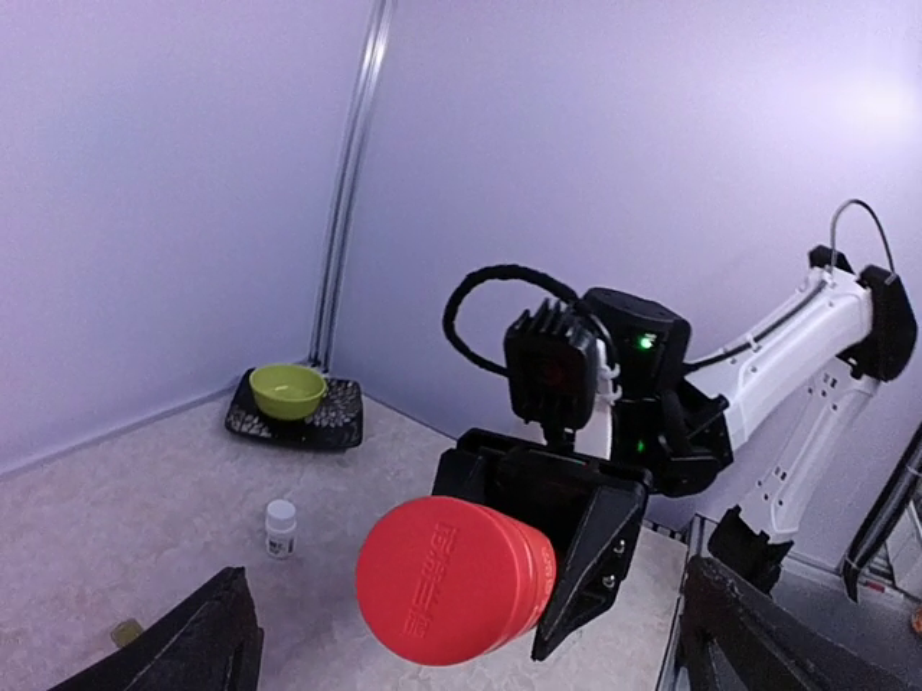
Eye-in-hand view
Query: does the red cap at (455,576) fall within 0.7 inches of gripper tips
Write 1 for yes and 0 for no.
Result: 0
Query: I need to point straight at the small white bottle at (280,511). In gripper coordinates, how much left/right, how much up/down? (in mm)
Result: Left 182 millimeters; down 267 millimeters.
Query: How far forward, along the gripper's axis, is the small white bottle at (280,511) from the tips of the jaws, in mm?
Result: Approximately 286 millimeters.
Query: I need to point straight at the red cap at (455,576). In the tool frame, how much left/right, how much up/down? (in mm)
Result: Left 3 millimeters; down 28 millimeters.
